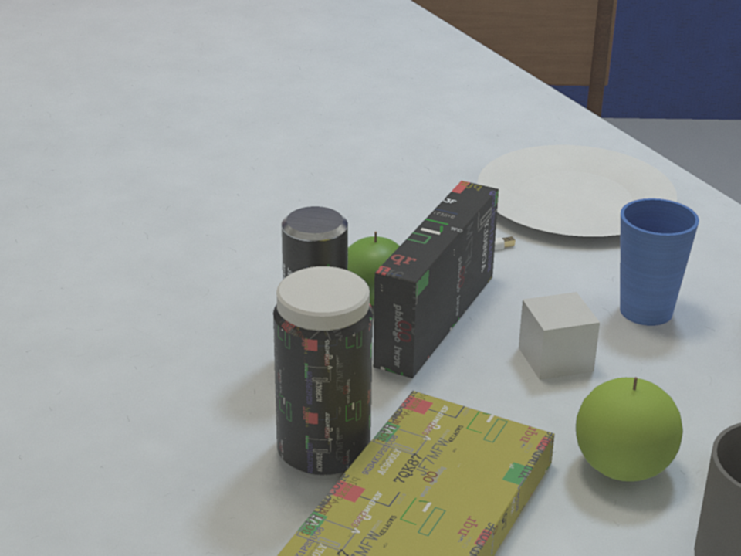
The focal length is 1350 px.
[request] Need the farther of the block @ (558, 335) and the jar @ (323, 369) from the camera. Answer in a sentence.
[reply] From the camera's viewpoint, the farther of the block @ (558, 335) and the jar @ (323, 369) is the block.
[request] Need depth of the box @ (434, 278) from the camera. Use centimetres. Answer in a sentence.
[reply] Looking through the camera, the box @ (434, 278) is about 110.8 cm away.
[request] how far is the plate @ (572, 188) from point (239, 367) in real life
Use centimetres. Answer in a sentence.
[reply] Point (239, 367) and the plate @ (572, 188) sit about 45.7 cm from each other.
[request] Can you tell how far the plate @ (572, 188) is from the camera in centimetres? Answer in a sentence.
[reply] The distance between the lens and the plate @ (572, 188) is 141.0 cm.
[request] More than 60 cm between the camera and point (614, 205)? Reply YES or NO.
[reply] YES
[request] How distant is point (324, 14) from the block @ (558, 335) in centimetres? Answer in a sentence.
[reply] The distance separating the block @ (558, 335) and point (324, 14) is roughly 88.1 cm.
